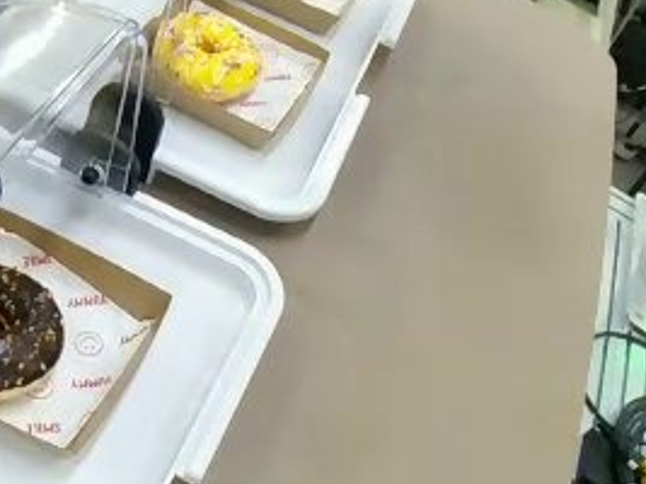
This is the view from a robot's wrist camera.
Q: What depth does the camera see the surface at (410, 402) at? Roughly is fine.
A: 60 centimeters
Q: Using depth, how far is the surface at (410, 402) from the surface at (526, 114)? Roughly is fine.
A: 40 centimeters
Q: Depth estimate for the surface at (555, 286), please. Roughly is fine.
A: 73 centimeters
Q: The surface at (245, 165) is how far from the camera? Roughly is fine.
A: 67 centimeters
